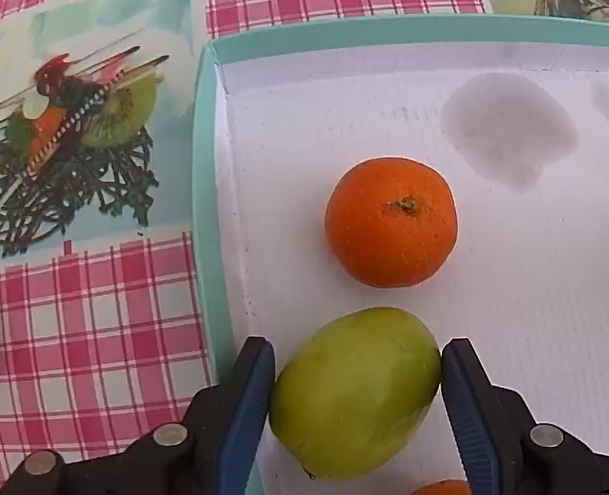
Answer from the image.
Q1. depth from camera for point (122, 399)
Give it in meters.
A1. 0.139 meters

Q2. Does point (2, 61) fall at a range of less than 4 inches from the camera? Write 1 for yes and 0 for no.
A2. 0

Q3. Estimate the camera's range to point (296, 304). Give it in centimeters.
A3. 14.4 centimeters

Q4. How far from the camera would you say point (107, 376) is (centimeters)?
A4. 14.1 centimeters

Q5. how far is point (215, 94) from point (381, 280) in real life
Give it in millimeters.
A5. 77 millimeters

